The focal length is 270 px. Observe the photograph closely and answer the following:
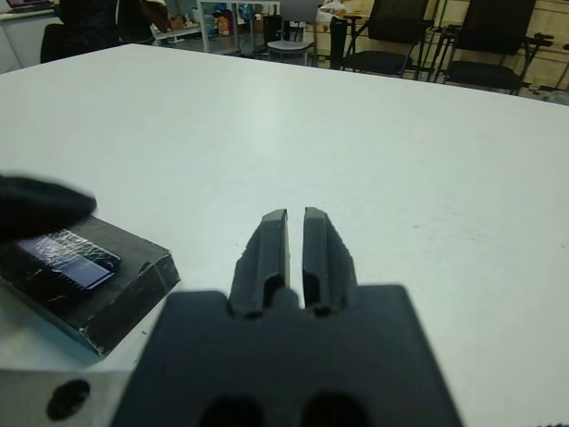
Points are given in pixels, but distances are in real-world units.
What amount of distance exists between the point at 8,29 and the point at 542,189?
3.38 metres

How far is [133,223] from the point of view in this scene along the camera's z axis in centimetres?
21.4

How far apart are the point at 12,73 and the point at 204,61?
0.41m

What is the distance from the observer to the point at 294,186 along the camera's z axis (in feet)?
0.82

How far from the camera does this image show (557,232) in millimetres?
196

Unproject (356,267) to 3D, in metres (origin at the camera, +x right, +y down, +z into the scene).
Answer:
(0.047, 0.035, 0.175)

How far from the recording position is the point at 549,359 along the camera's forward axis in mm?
126

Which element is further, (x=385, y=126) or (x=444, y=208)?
(x=385, y=126)

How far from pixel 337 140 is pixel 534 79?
272.2 cm

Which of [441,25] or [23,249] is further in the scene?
[441,25]

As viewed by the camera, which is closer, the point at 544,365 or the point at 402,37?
the point at 544,365

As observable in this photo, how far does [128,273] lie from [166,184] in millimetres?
124

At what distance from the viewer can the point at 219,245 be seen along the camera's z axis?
0.634 feet

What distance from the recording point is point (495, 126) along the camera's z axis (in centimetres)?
34.1

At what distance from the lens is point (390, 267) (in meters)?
0.17

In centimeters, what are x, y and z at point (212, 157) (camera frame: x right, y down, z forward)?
(-7.5, -5.8, 29.2)

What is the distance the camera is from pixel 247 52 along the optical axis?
3851mm
